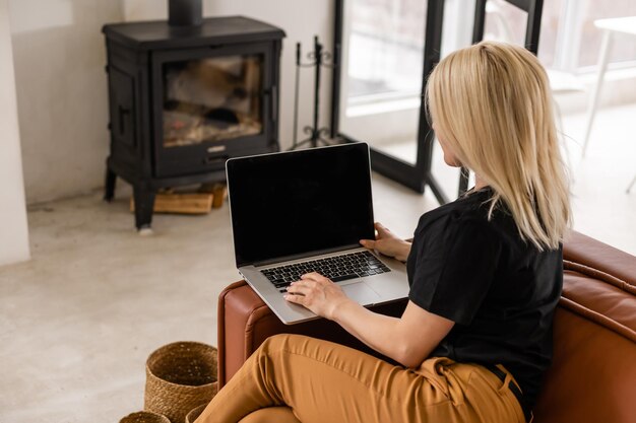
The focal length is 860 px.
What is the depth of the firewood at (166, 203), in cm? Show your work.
Opposite edges: (129, 202), (212, 203)
True size ≈ 37.0 cm
Size in the image = √((212 - 129)² + (203 - 202)²) = 83 px
Distance from the camera = focal length · true size / size in the image = 860 · 37.0 / 83 = 383.4 cm
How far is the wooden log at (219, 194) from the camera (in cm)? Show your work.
Opposite edges: (219, 182), (219, 208)
True size ≈ 11.8 cm
Size in the image = 208 - 182 = 26 px
Distance from the camera = focal length · true size / size in the image = 860 · 11.8 / 26 = 390.3 cm
